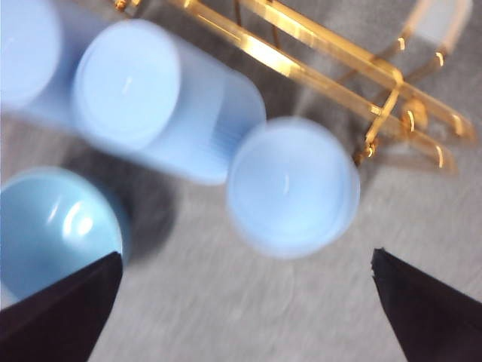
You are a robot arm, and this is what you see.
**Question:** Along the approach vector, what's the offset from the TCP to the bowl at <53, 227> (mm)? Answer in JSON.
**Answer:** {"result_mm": 169}

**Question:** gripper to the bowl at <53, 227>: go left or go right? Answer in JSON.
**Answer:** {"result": "left"}

